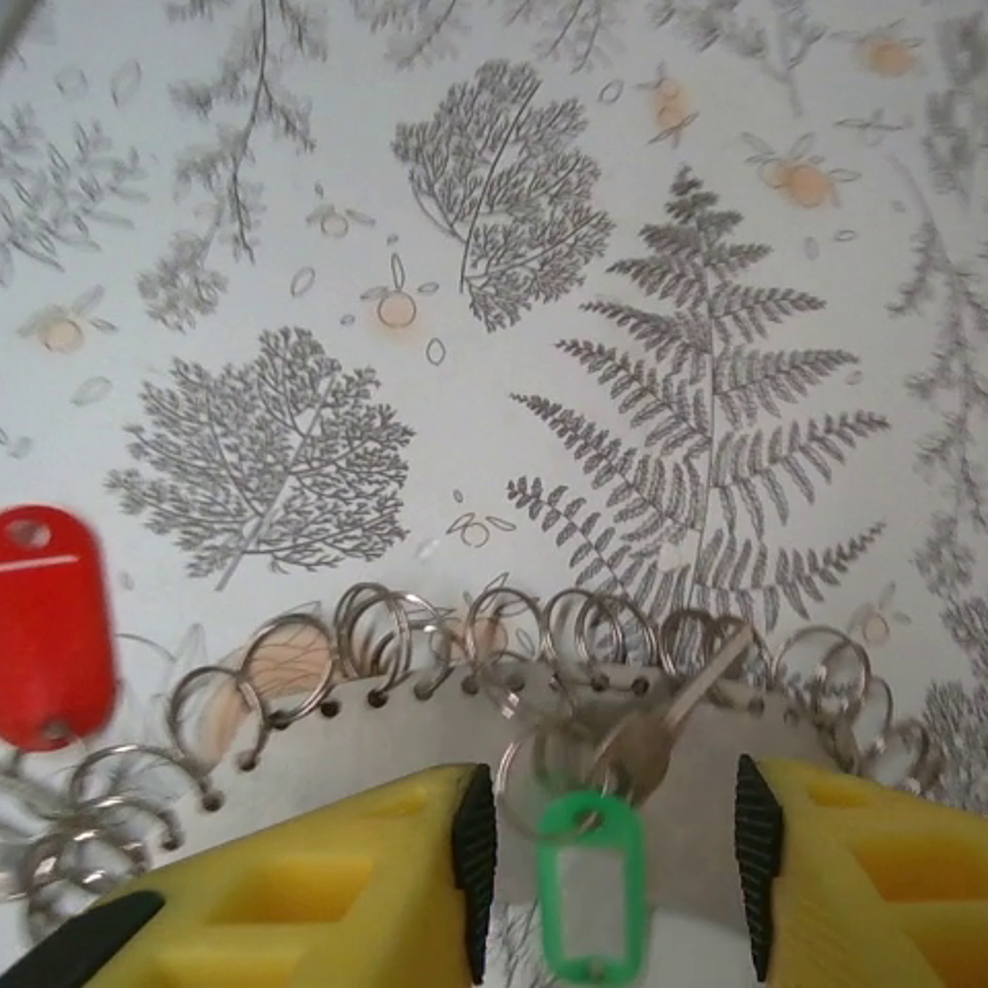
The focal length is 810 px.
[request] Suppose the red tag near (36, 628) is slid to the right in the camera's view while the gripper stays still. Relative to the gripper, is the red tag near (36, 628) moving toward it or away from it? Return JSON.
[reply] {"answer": "toward it"}
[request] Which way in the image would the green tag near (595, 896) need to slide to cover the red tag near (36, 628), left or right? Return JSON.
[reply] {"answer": "left"}
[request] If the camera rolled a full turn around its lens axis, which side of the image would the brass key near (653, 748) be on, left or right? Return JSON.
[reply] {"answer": "right"}
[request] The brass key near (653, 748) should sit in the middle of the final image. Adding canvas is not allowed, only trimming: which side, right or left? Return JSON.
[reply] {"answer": "left"}
